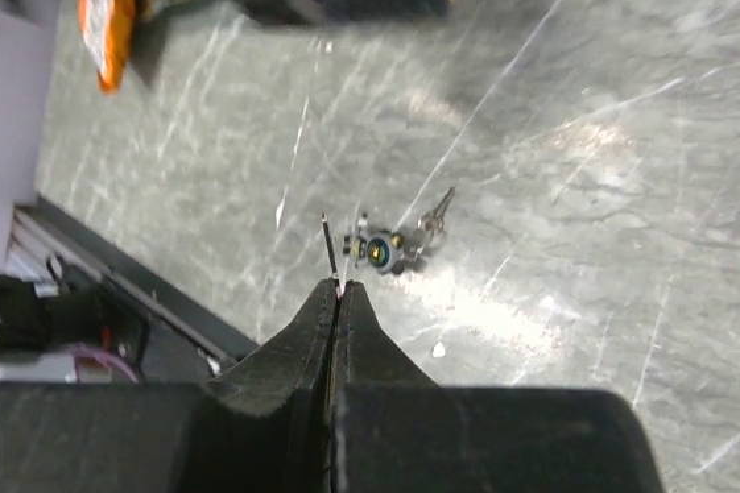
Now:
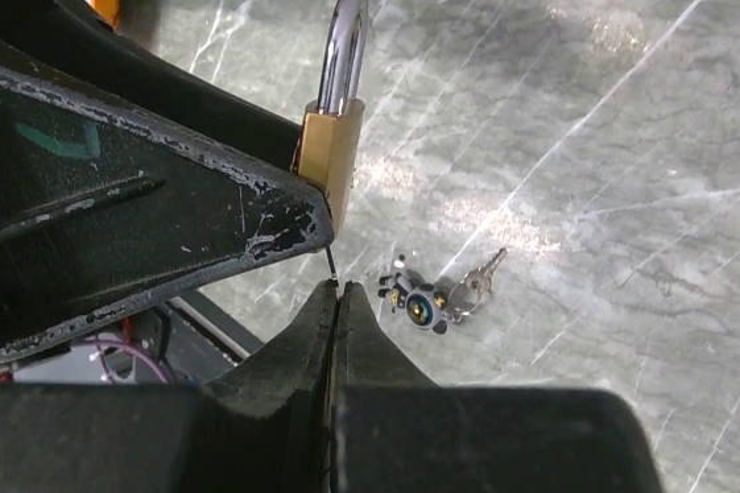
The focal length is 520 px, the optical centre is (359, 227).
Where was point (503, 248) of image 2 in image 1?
[452, 188]
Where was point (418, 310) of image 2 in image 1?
[377, 253]
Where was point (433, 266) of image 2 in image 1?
[392, 218]
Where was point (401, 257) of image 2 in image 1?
[364, 215]
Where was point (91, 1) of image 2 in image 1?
[107, 23]
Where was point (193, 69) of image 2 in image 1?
[189, 82]
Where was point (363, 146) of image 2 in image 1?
[332, 121]
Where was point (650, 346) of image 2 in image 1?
[586, 254]
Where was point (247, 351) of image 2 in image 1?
[219, 347]
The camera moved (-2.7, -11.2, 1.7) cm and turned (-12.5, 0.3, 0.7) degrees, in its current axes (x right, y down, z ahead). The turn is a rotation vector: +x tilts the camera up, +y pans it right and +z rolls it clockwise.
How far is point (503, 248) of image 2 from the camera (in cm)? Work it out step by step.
Match in image 1: (452, 188)
Lens distortion: small
Without the rotation = (452, 188) rotated by (12.5, -0.3, -0.7) degrees = (452, 69)
Shift in y = 69 - 248 = -179 px
Pixels from centre = 69 - 227 = -158 px
Depth = (focal length · move down - pixels from centre · move ahead) / shift = (520 · (-11.2) - (-158) · 1.7) / (-179) = (-5824 - (-268.6)) / (-179) = -5555.4 / (-179) = 31.0 cm
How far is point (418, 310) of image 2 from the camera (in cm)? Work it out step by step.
Match in image 1: (377, 253)
Lens distortion: small
Without the rotation = (377, 253) rotated by (12.5, -0.3, -0.7) degrees = (374, 138)
Shift in y = 138 - 310 = -172 px
Pixels from centre = 138 - 227 = -89 px
Depth = (focal length · move down - pixels from centre · move ahead) / shift = (520 · (-11.2) - (-89) · 1.7) / (-172) = (-5824 - (-151.3)) / (-172) = -5672.7 / (-172) = 33.0 cm
